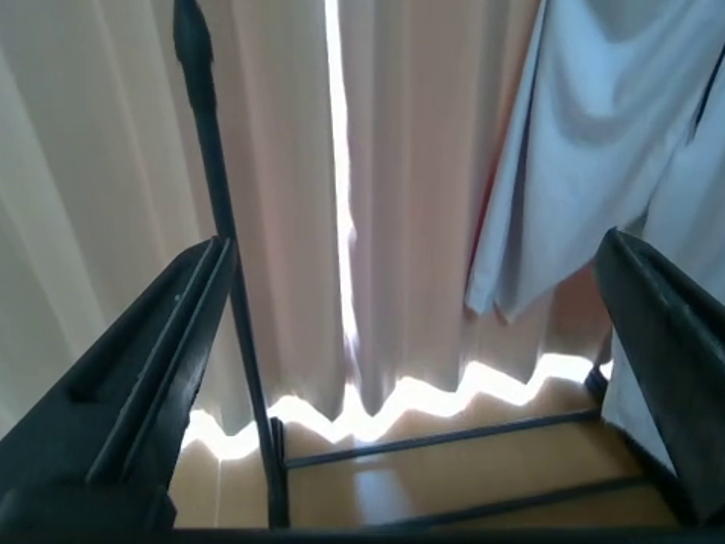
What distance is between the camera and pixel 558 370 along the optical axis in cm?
117.1

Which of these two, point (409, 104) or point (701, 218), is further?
point (409, 104)

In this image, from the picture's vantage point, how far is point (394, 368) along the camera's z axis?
1.074m

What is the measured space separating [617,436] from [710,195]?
2.099 feet

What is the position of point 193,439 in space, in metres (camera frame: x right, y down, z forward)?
(-0.361, 0.361, 1.079)

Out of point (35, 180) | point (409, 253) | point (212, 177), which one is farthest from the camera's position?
point (409, 253)

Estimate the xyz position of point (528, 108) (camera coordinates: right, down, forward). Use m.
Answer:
(0.256, -0.252, 0.755)

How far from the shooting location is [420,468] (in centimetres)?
101.2

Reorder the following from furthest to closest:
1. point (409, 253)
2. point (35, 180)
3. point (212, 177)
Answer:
point (409, 253), point (35, 180), point (212, 177)

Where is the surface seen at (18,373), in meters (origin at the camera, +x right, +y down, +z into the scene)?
(-0.618, 0.182, 0.910)

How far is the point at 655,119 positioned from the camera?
0.631 m

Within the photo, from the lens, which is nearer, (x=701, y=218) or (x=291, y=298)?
(x=701, y=218)

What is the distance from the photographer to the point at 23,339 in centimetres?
88.3

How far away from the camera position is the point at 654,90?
623 mm

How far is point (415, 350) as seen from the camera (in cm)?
107.1

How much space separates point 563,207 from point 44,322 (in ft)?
2.938

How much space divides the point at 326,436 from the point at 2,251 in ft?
2.253

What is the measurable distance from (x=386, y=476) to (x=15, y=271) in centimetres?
76.1

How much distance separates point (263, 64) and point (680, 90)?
541 millimetres

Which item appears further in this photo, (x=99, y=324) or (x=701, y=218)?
(x=99, y=324)

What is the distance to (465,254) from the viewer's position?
2.946ft

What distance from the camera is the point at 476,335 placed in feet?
3.510

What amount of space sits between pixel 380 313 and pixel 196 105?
1.821 feet
